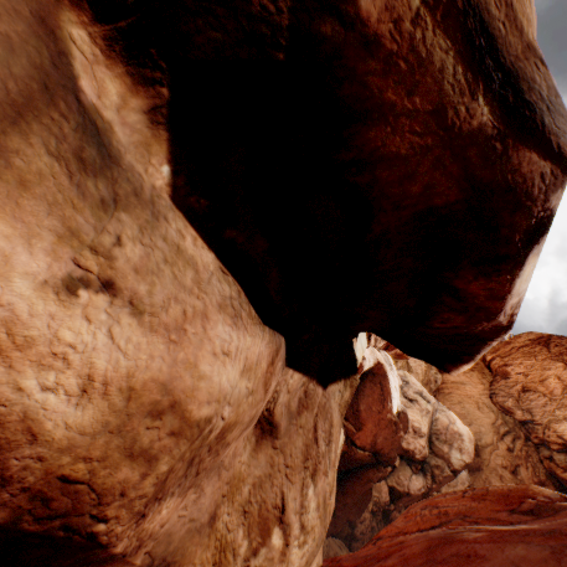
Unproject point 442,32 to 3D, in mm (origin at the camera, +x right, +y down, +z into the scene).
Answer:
(953, -1491, 2340)

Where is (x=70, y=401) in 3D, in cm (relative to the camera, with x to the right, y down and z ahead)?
(-84, 47, 166)

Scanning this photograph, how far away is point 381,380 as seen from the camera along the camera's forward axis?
75.4ft

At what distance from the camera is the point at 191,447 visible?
228 centimetres

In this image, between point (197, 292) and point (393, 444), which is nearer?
point (197, 292)

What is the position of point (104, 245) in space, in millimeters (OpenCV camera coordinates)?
(-768, -163, 1817)

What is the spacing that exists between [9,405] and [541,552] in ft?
18.8

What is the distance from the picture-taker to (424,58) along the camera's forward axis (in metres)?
2.35

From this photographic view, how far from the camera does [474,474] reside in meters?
36.3

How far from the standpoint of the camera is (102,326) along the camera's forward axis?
178 cm

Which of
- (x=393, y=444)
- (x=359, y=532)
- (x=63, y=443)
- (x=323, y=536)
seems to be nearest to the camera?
(x=63, y=443)

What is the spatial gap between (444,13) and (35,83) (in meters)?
2.16

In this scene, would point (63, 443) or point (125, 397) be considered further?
point (125, 397)

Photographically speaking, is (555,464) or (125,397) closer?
(125,397)

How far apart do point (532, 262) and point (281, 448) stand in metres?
3.22

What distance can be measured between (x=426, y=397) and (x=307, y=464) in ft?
105

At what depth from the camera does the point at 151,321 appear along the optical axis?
2.00 metres

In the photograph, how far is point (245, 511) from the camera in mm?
3734

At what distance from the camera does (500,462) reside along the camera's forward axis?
35.5 metres

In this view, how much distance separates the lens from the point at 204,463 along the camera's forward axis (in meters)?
2.74

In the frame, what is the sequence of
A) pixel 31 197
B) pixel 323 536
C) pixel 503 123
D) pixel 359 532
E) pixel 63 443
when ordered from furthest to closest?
pixel 359 532, pixel 323 536, pixel 503 123, pixel 63 443, pixel 31 197

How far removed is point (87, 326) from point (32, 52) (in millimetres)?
1033

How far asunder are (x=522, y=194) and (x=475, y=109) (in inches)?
32.7
